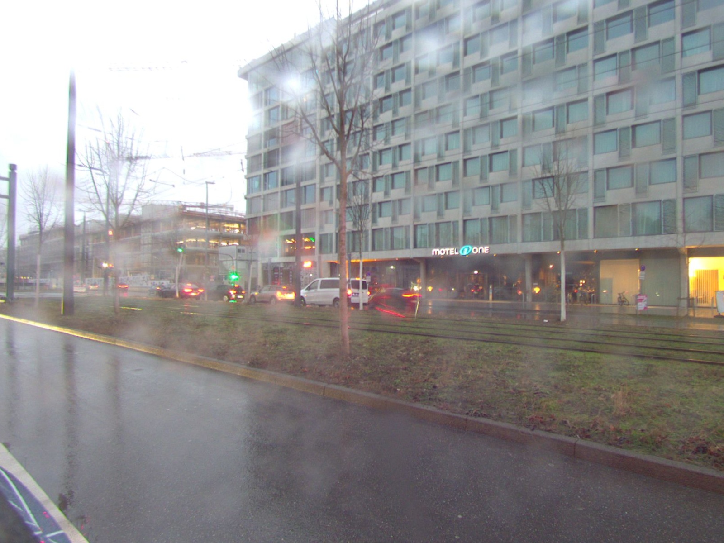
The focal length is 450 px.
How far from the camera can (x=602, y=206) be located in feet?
111

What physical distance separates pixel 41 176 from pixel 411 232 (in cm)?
3170

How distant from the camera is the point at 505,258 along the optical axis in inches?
1635

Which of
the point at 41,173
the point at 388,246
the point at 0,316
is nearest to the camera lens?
the point at 0,316

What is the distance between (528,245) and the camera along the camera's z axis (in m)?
37.6

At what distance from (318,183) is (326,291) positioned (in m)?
31.5

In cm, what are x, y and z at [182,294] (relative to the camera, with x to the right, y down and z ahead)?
(-1425, 177, 3638)

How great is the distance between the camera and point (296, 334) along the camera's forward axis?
1142 centimetres

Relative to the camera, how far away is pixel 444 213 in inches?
1715

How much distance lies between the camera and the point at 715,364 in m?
6.81

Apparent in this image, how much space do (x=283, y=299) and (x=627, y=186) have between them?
2646 centimetres

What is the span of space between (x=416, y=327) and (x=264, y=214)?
57381 mm

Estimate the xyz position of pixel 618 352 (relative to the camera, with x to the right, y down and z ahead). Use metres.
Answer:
(4.70, 1.44, 8.11)

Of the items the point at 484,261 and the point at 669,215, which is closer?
the point at 669,215

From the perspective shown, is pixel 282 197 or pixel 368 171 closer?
pixel 368 171

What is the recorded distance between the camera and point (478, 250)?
1603 inches

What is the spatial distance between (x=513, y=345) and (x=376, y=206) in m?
14.8

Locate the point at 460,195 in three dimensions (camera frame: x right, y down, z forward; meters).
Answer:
(9.33, -6.94, 42.18)

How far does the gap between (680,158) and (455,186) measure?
59.0 feet

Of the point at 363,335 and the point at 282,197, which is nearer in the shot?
the point at 363,335

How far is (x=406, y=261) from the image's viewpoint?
49401mm

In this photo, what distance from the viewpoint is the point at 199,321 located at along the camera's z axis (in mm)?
15801

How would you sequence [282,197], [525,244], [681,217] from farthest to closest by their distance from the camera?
[282,197]
[525,244]
[681,217]
